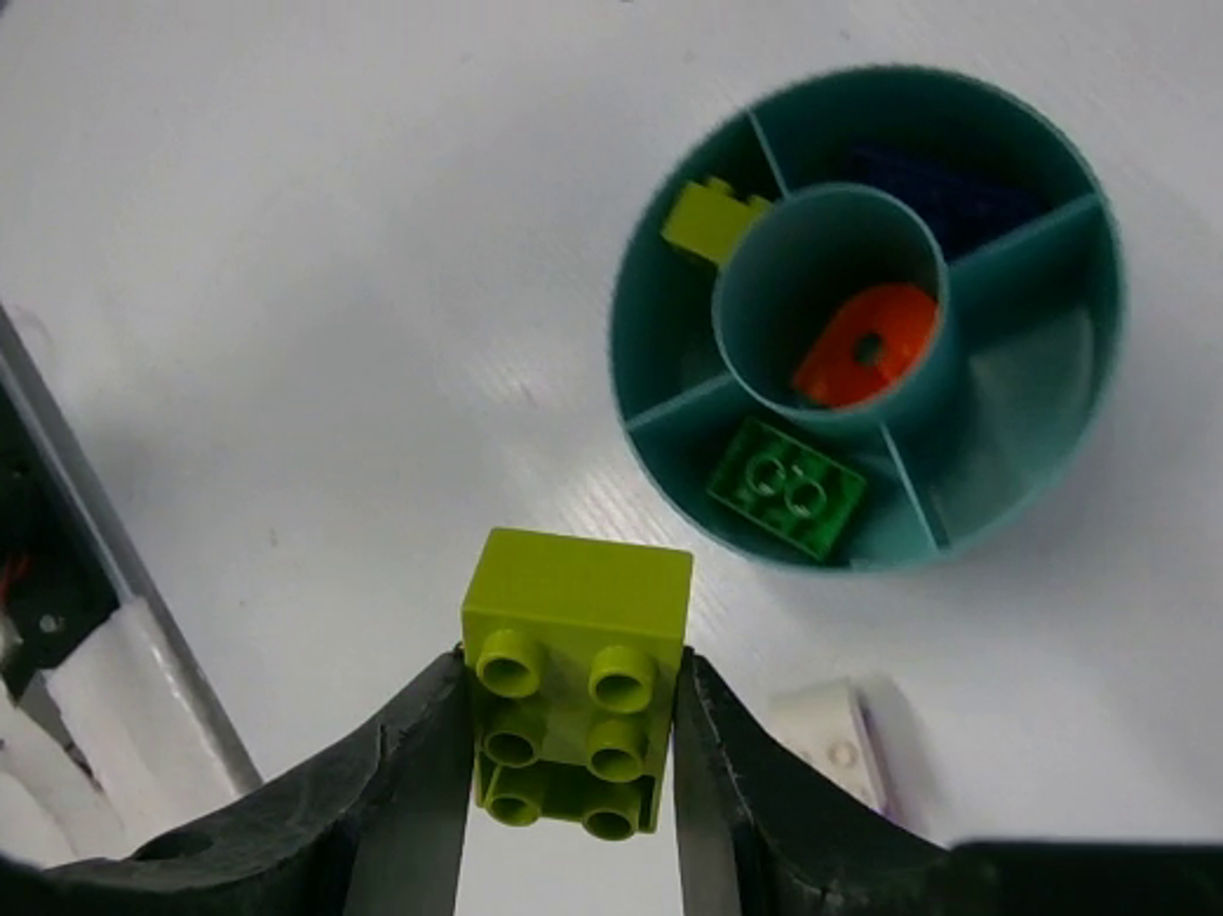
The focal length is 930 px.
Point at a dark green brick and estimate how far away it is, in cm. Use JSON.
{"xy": [787, 489], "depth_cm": 31.8}
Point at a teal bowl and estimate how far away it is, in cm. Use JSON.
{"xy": [1010, 405], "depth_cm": 32.2}
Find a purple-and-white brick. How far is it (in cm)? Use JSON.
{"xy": [834, 724], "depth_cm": 32.7}
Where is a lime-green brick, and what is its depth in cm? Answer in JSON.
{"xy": [578, 616], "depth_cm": 12.7}
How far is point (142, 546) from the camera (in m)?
0.514
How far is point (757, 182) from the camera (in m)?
0.301
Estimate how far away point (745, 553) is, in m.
0.280
